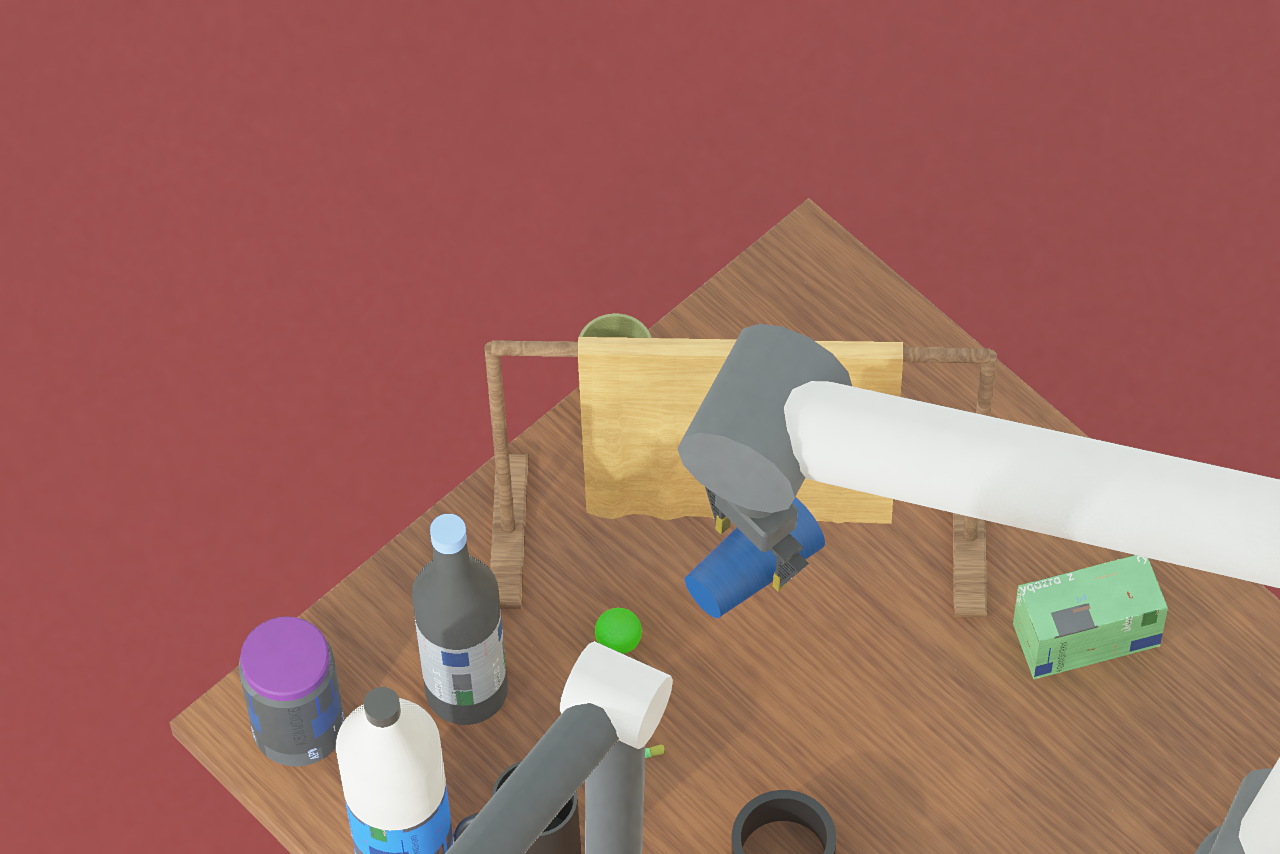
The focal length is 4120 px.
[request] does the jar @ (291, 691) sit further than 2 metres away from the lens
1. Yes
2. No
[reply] 1
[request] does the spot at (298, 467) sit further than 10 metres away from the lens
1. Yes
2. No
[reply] 2
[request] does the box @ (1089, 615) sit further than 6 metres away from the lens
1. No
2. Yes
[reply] 1
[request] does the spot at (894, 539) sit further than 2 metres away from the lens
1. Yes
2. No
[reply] 1
